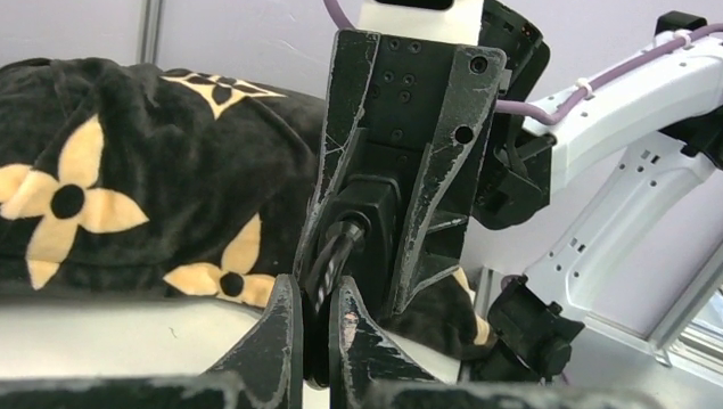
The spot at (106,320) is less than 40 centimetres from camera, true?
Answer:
no
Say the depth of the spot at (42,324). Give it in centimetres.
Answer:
46.8 centimetres
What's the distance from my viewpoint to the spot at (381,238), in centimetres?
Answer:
17.0 centimetres
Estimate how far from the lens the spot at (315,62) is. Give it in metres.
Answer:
0.850 metres
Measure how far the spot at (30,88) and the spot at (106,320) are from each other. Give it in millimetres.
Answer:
273 millimetres
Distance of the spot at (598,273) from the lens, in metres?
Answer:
0.498 metres
